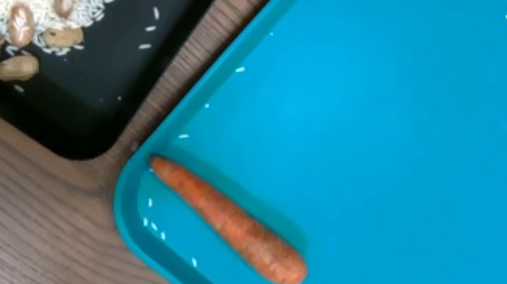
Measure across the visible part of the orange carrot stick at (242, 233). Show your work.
Physical size ≈ 12.3 cm
Opposite edges: (151, 163), (302, 280)
Size in pixels = √((302 − 151)² + (280 − 163)²) = 191 px
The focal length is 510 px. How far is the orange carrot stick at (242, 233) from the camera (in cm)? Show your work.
Distance from the camera = focal length × physical size / size in pixels = 510 × 12.3 / 191 = 32.8 cm
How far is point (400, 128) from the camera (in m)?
0.339
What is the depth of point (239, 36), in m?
0.302
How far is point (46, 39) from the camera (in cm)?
29.9
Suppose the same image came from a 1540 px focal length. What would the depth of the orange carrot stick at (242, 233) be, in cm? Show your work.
Distance from the camera = focal length × physical size / size in pixels = 1540 × 12.3 / 191 = 99.2 cm
